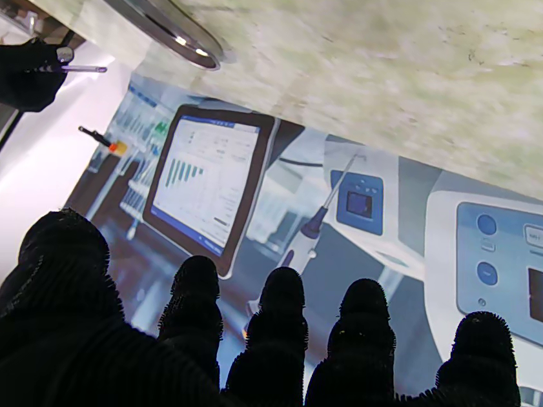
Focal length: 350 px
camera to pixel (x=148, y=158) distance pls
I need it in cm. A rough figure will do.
Around 100 centimeters
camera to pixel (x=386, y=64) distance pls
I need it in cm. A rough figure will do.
Around 32 centimeters
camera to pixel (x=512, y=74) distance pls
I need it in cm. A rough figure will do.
Around 25 centimeters
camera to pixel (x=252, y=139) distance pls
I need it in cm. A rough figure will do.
Around 81 centimeters
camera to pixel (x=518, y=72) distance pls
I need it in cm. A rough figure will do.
Around 25 centimeters
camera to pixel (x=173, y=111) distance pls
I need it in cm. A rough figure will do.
Around 102 centimeters
